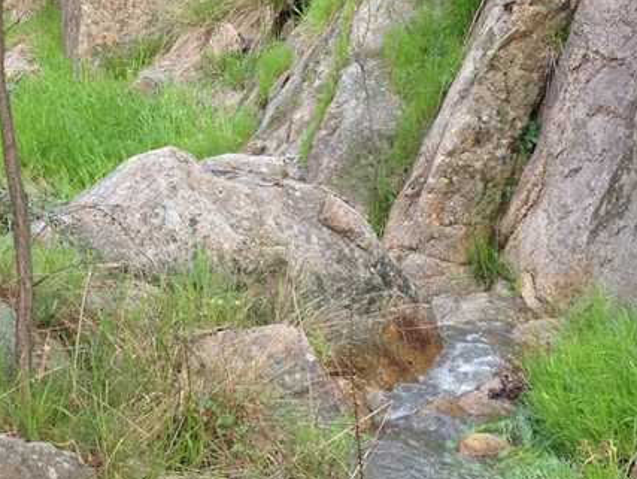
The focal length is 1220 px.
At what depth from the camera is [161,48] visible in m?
10.8

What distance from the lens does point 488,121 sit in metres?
6.51

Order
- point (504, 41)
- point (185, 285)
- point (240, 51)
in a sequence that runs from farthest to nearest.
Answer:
point (240, 51) → point (504, 41) → point (185, 285)

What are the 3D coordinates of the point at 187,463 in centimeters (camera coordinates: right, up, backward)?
(-44, -75, -416)

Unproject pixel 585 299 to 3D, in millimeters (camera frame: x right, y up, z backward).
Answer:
(1156, -259, -5205)

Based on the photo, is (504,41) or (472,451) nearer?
(472,451)

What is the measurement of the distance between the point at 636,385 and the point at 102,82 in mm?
6390

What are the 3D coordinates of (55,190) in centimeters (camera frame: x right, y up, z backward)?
(-161, 30, -767)

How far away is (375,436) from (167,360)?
82cm

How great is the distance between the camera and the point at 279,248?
18.2 feet

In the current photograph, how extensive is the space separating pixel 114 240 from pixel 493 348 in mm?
1750

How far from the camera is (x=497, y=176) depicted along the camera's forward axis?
650cm

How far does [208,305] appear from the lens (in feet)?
15.8

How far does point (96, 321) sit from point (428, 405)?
1.35 meters

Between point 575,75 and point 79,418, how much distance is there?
3205mm

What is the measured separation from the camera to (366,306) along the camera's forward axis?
5489mm

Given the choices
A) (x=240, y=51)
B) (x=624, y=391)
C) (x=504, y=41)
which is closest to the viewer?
(x=624, y=391)

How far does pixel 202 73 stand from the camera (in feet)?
32.8

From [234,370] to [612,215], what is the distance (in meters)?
2.07

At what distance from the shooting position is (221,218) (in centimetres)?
557

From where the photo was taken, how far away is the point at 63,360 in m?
4.40

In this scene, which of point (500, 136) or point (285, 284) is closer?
point (285, 284)
